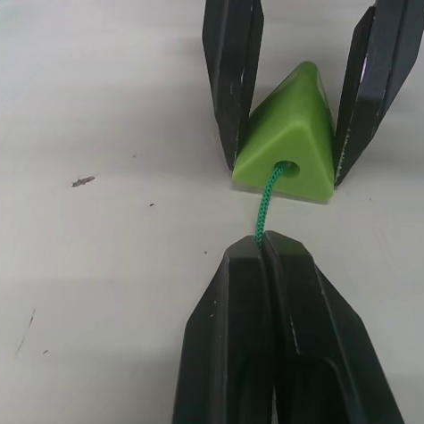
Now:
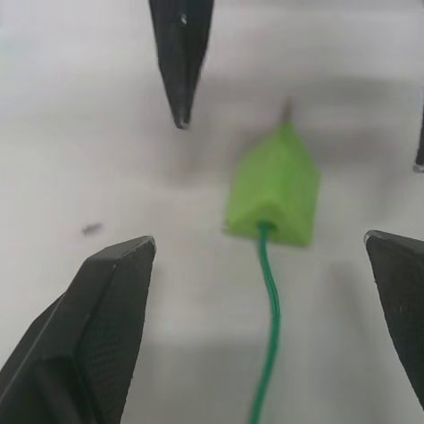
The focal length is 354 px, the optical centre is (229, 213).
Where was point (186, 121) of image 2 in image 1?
moved
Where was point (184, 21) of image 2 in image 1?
moved
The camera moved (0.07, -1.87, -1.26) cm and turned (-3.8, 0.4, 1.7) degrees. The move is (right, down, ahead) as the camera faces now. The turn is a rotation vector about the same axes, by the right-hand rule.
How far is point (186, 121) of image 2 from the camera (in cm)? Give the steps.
Match in image 1: it moved, so can't triangulate
Depth ≈ 11.0 cm
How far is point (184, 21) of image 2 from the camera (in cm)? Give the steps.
Match in image 1: it moved, so can't triangulate
Depth ≈ 9.6 cm
